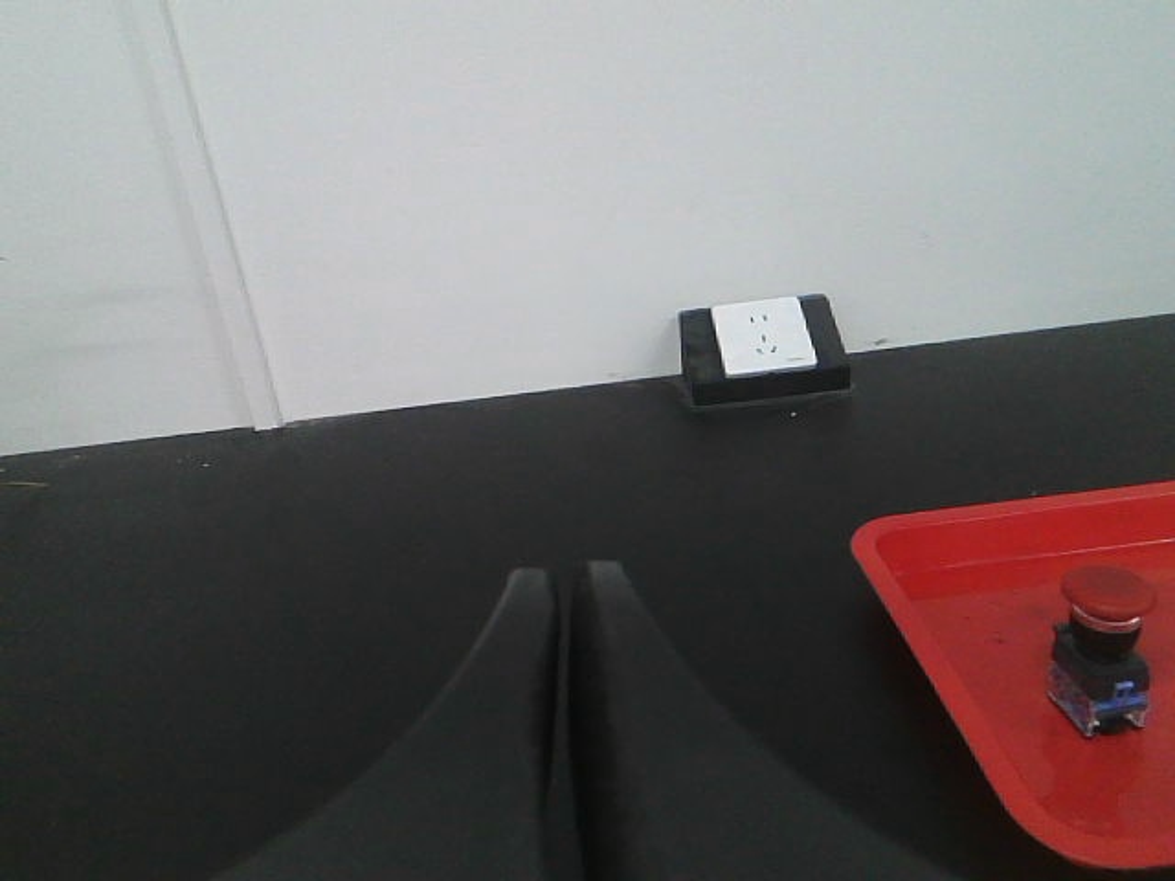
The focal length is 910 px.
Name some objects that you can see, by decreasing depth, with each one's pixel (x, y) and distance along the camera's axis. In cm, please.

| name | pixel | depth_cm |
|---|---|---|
| black and white power outlet | [775, 349] | 85.4 |
| red tray | [972, 591] | 54.4 |
| small bottle with red cap | [1096, 676] | 41.9 |

